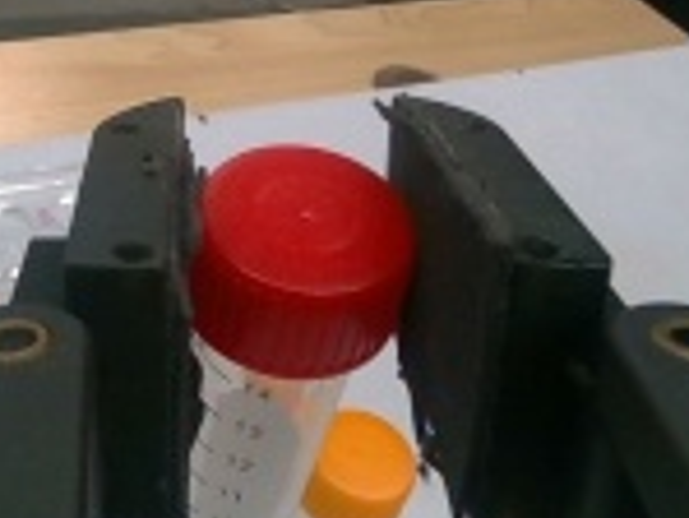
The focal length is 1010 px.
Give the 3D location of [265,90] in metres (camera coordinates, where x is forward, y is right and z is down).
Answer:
(0.518, -0.041, -0.088)

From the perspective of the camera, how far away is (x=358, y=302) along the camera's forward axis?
9.6 cm

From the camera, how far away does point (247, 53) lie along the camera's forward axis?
1.764 feet

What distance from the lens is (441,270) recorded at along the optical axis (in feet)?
0.310

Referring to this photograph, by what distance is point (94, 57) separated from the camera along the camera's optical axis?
49.4cm

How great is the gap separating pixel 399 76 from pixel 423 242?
477mm

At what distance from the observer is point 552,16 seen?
67.4 centimetres

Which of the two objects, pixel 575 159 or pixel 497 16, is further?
pixel 497 16

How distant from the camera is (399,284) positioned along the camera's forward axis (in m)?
0.100

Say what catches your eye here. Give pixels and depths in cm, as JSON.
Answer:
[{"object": "red screw cap", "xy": [302, 256], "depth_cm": 9.7}]

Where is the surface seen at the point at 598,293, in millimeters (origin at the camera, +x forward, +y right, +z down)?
(81, 19, 2)

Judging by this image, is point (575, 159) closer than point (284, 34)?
Yes

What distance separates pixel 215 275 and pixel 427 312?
0.020 metres

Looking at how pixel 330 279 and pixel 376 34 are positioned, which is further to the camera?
pixel 376 34

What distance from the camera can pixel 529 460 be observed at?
8.6 centimetres

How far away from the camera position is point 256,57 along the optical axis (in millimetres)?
538

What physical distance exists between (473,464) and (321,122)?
39.7 cm

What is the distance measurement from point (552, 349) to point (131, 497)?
0.036 m
